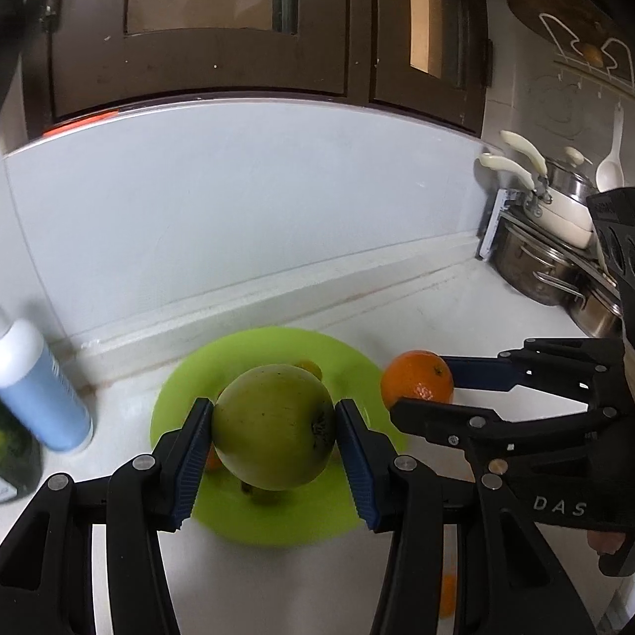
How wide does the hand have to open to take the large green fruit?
Approximately 4.5 cm.

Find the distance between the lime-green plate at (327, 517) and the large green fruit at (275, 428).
Approximately 14.4 cm.

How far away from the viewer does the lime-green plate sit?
Approximately 18.5 cm.

